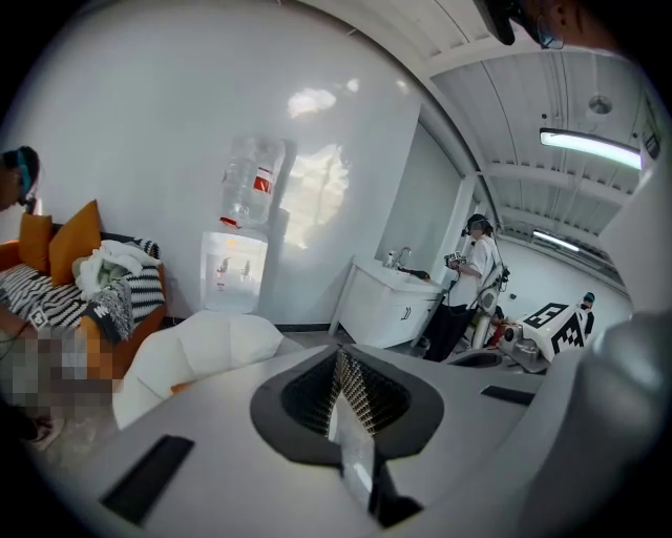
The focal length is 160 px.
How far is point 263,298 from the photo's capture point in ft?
3.63

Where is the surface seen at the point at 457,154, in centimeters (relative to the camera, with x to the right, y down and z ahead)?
(168.7, -158.1, 162.8)

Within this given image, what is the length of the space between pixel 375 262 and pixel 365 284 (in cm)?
32.0

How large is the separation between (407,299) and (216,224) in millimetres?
1313

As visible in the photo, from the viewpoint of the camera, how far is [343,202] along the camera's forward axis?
3.698ft

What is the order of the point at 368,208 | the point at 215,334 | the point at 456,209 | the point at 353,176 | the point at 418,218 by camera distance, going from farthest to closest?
1. the point at 456,209
2. the point at 418,218
3. the point at 368,208
4. the point at 353,176
5. the point at 215,334

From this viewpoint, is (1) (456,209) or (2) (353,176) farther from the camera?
(1) (456,209)

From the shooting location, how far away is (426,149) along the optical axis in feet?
4.74

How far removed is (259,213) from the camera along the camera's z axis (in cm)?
70.6

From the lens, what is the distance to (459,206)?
213.4 centimetres

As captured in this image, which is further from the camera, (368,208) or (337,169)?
(368,208)

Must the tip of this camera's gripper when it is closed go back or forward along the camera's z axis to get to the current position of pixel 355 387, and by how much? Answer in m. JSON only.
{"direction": "back", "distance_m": 0.025}

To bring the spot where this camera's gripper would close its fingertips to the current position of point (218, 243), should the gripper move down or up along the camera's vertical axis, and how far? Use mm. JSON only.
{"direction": "up", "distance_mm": 159}

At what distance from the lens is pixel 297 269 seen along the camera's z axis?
1.16 metres

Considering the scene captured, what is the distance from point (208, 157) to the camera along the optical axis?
636 millimetres

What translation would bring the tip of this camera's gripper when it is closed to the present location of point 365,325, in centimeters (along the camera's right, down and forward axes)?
(21.0, 38.0, 103.4)

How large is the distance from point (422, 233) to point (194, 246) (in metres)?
2.27

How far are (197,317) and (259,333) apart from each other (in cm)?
28.3

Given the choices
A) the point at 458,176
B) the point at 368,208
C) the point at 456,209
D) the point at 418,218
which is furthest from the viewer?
the point at 456,209

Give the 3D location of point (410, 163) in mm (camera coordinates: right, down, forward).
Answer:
(760, -1084, 1394)

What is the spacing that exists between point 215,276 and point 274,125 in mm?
924

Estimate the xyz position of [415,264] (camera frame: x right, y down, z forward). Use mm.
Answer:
(1058, -45, 2020)

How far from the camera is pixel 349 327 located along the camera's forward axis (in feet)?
4.28

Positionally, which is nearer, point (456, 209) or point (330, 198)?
point (330, 198)

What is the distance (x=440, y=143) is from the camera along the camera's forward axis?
151.5cm

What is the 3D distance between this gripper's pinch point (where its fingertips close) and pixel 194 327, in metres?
0.75

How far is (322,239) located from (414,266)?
145.1 centimetres
